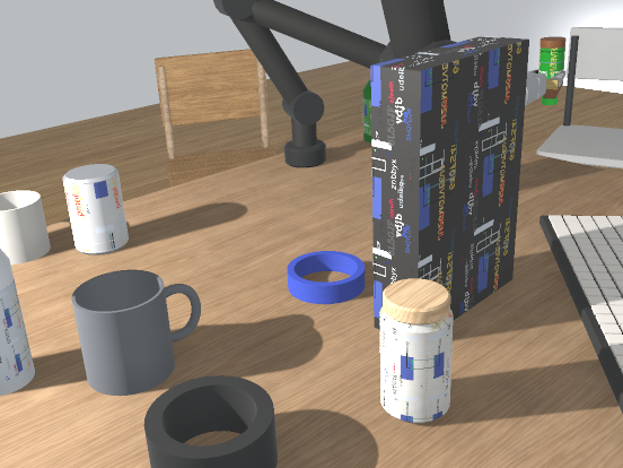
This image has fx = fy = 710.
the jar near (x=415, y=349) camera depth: 0.586 m.
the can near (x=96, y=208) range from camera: 0.940 m.
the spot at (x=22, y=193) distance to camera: 0.994 m.
